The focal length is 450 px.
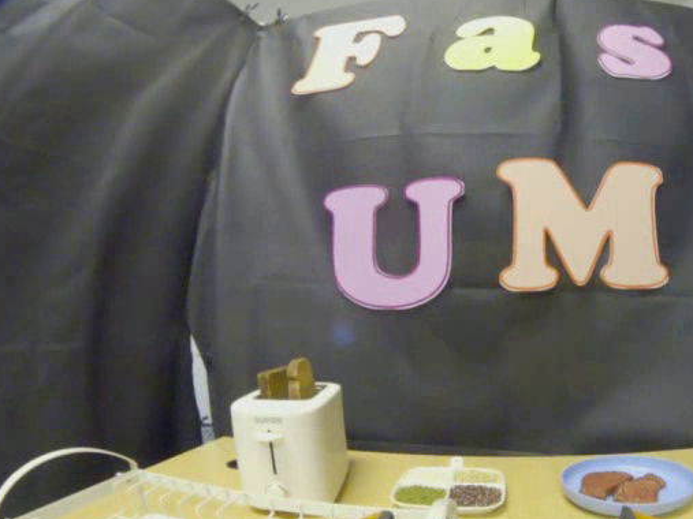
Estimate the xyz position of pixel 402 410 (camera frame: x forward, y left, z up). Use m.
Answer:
(0.915, -0.110, -0.371)

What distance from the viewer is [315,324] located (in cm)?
100.5

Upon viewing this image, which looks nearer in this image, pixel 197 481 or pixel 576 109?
pixel 197 481

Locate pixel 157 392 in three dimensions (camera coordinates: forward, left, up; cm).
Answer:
(95.5, 47.1, -31.1)

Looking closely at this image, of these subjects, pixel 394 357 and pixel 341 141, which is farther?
pixel 341 141

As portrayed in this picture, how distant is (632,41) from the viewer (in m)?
0.948

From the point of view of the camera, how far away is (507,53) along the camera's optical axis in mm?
1038

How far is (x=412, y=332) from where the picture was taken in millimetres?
941

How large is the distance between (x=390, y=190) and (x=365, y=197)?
58 millimetres

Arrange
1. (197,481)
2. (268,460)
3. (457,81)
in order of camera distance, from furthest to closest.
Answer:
(457,81) > (197,481) > (268,460)

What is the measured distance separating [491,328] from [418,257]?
0.236 meters

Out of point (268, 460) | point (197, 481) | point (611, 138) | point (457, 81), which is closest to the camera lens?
point (268, 460)

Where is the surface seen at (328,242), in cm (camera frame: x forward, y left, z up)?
(104.0, 4.3, 4.6)

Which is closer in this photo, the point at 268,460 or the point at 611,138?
the point at 268,460

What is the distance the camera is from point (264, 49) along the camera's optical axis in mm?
1210

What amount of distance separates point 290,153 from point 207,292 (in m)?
0.425

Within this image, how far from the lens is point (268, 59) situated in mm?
1194

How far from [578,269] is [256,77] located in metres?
1.057

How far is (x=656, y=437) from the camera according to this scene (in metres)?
0.694

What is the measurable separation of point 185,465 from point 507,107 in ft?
3.637

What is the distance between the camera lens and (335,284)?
3.310 ft

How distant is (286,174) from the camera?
3.543 ft

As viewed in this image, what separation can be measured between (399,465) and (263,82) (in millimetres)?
1137
